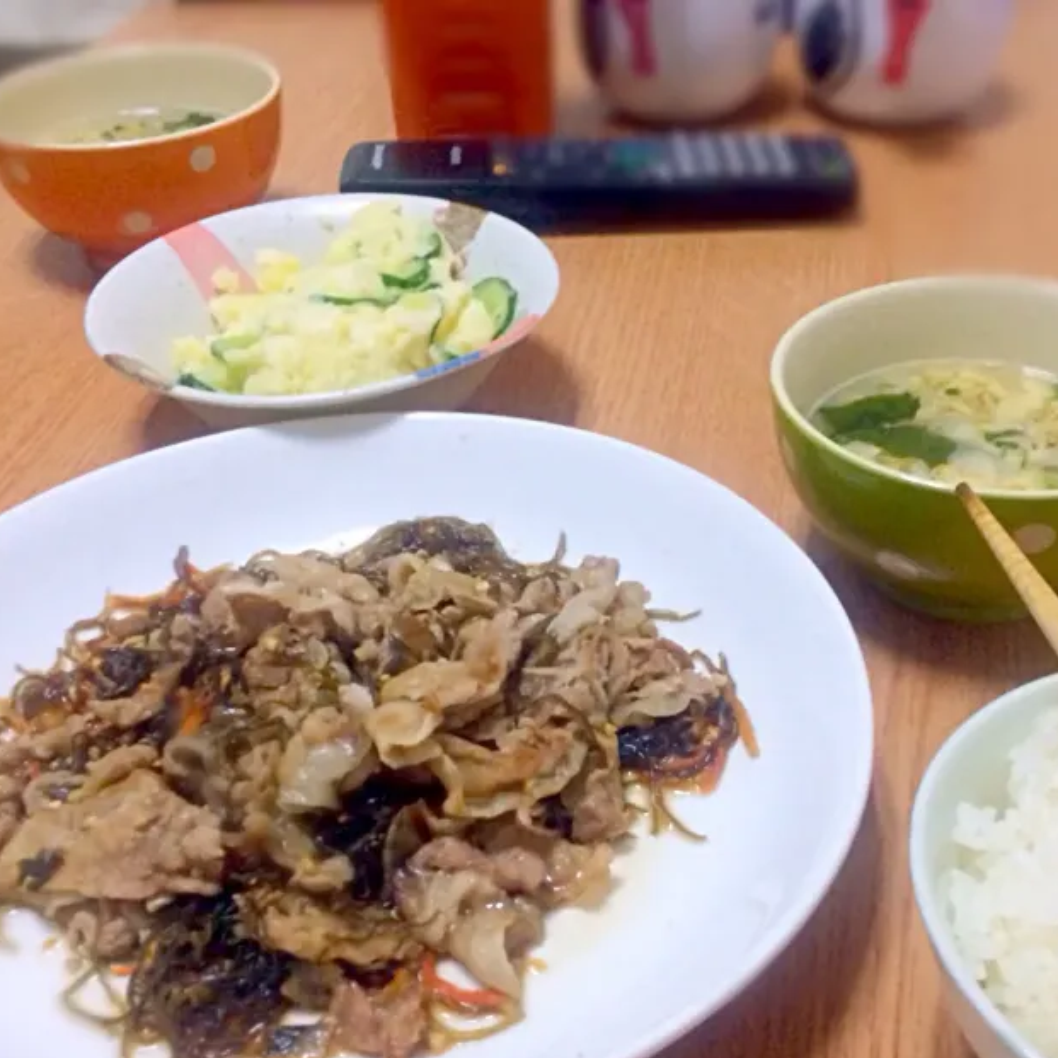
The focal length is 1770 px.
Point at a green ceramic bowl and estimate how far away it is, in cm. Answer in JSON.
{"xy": [990, 331], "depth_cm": 50.2}
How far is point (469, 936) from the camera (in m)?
0.386
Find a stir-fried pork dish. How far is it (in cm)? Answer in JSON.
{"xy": [326, 791], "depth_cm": 40.3}
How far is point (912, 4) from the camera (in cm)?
70.2
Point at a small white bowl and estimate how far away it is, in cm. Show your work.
Location: (300, 230)
Edges: (86, 319), (556, 285)
Size in pixels = sqrt((556 - 86)^2 + (319 - 285)^2) = 471 px
Real size: about 15.0 cm
Depth = focal length * real size / size in pixels = 1770 * 15.0 / 471 = 56.4 cm
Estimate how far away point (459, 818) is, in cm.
40.5
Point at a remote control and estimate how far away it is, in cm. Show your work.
Location: (617, 178)
Edges: (341, 178), (852, 178)
Size in pixels = 852 - 341 = 511 px
Real size: about 19.3 cm
Depth = focal length * real size / size in pixels = 1770 * 19.3 / 511 = 66.9 cm
